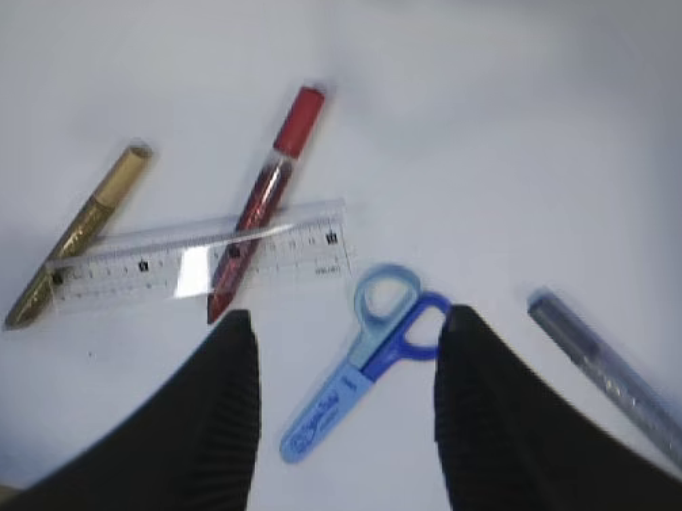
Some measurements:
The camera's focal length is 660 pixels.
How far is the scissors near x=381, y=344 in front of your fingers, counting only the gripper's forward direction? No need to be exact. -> 16 cm
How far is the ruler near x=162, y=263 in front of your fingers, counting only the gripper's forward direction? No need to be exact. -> 19 cm
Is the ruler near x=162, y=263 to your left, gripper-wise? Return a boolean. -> True
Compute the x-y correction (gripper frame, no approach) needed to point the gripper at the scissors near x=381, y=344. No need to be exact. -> 2 cm to the right, 13 cm down
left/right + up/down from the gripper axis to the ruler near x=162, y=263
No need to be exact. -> 9 cm to the left, 10 cm down
